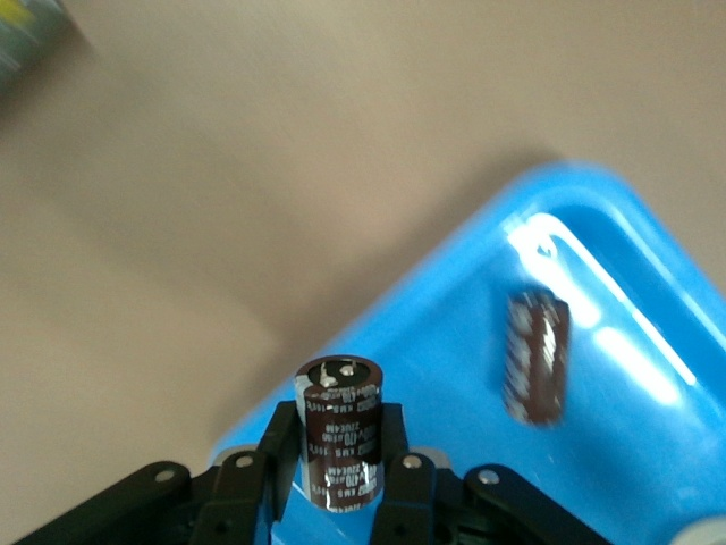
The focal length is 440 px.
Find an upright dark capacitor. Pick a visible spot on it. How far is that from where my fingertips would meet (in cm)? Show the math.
Where the fingertips would meet: pixel (339, 443), depth ~ 16.4 cm
Upright dark capacitor: pixel (338, 414), depth ~ 13.9 cm
Ahead = object depth - fingertip depth = 13.9 - 16.4 = -2.5 cm
Right of the fingertips ~ 0.1 cm
Down from the fingertips ~ -1.9 cm
Total distance = sqrt(ahead**2 + right**2 + down**2) = sqrt((-2.5)**2 + 0.1**2 + (-1.9)**2) = 3.1 cm
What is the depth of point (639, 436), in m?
0.24
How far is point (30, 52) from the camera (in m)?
0.23
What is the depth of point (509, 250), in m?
0.22
